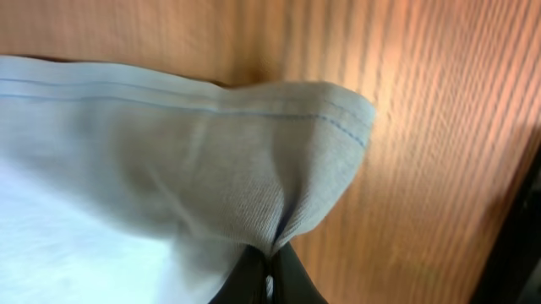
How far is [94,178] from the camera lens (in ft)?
0.428

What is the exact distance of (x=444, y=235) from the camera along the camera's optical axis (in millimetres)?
190

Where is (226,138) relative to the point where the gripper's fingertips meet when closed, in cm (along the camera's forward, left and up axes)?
(3.9, 2.0, 4.1)

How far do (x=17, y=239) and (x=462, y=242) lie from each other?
10.72 inches

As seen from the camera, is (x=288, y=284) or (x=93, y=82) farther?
(x=93, y=82)

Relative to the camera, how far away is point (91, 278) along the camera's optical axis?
6.09 inches

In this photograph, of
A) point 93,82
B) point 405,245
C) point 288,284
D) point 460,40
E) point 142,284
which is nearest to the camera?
point 288,284

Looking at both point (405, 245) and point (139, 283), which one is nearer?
point (139, 283)

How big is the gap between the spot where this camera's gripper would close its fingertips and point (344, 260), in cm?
10.7

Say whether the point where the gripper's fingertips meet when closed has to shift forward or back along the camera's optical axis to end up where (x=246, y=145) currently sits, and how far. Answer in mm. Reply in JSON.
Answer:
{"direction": "forward", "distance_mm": 39}

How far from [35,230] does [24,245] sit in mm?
11

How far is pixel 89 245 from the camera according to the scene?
14.6 centimetres

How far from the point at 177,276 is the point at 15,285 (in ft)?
0.262

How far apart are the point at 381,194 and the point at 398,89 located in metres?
0.063

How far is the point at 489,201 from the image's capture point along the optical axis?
18.7 cm

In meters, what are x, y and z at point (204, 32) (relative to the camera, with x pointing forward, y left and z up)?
(0.119, 0.027, 0.052)

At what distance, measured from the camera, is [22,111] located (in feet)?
0.376

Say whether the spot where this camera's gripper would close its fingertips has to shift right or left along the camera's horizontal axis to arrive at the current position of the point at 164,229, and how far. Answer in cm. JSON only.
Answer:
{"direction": "left", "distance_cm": 5.7}

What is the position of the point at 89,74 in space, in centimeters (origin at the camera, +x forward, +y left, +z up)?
(11.5, 7.6, 3.2)

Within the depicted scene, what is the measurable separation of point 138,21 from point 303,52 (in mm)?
73

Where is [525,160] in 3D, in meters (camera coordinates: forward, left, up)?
(0.179, -0.170, -0.006)

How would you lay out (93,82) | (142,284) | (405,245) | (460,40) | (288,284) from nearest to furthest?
(288,284) → (93,82) → (460,40) → (142,284) → (405,245)

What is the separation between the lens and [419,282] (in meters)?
0.203

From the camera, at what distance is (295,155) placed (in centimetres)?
13.2

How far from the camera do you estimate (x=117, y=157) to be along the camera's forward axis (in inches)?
5.07

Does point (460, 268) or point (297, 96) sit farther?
point (460, 268)

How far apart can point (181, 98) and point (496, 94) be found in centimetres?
17.6
